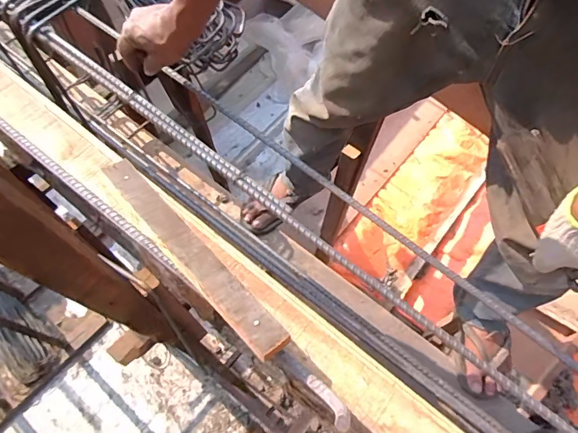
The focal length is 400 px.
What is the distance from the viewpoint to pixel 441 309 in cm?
198.0

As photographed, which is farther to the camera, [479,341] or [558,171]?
[479,341]

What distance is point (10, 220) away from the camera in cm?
30.3

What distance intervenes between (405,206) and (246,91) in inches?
46.55

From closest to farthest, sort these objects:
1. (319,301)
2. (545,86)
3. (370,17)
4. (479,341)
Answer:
(545,86) → (370,17) → (319,301) → (479,341)

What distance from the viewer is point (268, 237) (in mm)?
961

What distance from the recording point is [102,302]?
0.476 m

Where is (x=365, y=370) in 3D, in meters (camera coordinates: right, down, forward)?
(0.090, 0.182, 0.477)

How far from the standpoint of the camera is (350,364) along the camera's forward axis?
479 mm

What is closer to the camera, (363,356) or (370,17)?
(363,356)

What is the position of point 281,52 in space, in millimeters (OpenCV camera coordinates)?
(-49, -1063, 2618)

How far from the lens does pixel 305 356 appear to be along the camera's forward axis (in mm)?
482

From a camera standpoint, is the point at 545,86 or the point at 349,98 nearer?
the point at 545,86

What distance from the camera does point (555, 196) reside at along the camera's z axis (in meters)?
0.512

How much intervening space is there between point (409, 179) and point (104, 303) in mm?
2013

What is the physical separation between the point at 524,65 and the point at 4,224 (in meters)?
0.538

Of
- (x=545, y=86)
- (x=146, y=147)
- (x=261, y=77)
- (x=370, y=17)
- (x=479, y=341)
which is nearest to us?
(x=545, y=86)

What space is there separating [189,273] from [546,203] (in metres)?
0.457

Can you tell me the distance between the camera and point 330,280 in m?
0.918

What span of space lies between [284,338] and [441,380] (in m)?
0.423

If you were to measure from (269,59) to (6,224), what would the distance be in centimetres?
249.1

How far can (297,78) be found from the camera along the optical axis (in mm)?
2558

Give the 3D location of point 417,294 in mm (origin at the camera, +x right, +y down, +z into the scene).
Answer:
(647, 393, 2043)
